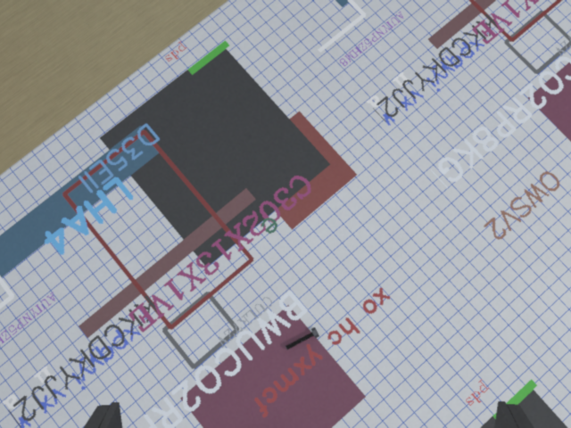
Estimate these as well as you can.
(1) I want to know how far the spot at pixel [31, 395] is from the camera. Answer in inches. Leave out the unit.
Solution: 16.0
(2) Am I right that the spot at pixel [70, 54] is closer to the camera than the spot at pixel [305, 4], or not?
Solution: No.
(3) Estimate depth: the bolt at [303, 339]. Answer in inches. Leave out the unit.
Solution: 15.8
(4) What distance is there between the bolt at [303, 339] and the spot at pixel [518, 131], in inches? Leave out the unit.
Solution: 8.6
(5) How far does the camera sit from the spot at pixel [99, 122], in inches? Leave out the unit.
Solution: 17.5
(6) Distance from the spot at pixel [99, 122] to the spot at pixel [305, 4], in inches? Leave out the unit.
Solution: 7.1
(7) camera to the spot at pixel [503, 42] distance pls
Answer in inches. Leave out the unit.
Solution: 17.4
